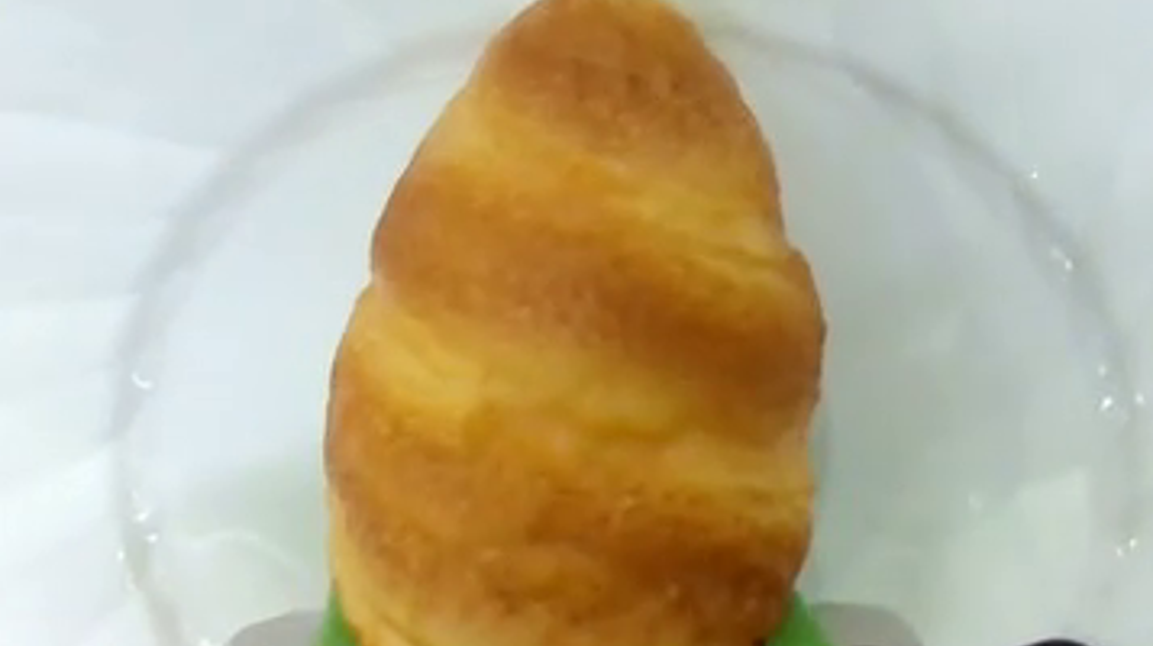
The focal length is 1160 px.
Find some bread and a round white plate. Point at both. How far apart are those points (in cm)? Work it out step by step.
Bread: pixel (573, 395), depth ≈ 10.4 cm
Round white plate: pixel (111, 237), depth ≈ 14.7 cm
Difference in the image plane ≈ 5.9 cm
Depth difference = 14.7 − 10.4 = 4.3 cm
Total distance = √(difference in the image plane² + depth difference²) = √(5.9² + 4.3²) = 7.3 cm
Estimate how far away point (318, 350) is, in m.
0.15
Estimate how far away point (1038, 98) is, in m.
0.12
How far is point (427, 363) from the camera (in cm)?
10.8
